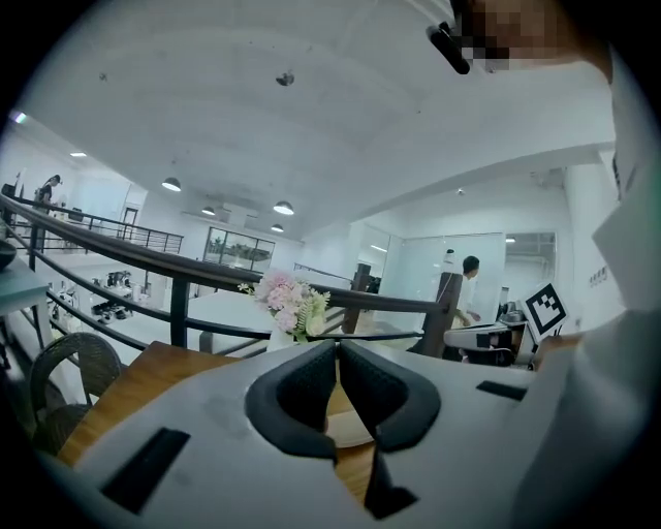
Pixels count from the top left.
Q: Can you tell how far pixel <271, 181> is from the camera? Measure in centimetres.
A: 384.9 centimetres.
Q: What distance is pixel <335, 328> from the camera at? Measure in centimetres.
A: 220.9 centimetres.
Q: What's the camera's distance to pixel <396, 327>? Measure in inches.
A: 127.7 inches.
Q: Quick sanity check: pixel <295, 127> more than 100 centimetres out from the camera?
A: Yes.
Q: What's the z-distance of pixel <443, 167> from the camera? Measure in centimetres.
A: 122.1 centimetres.
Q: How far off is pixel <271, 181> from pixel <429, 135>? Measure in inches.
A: 151.6 inches.
